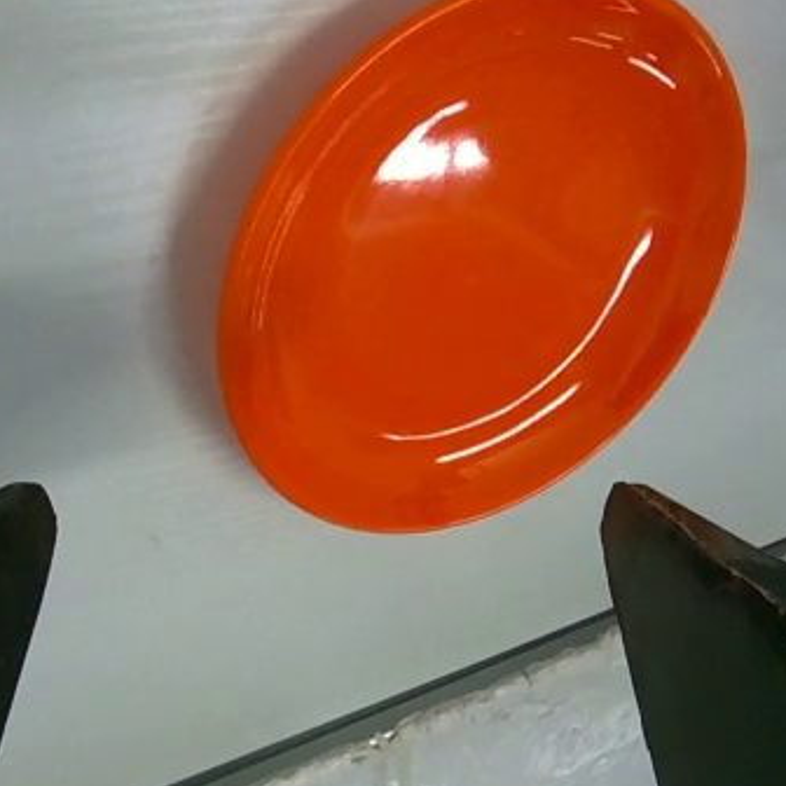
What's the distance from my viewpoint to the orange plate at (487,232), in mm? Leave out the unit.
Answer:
226
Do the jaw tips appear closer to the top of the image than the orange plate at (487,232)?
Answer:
no
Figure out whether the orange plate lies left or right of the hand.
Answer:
right
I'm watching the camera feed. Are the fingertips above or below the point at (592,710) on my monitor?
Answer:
above
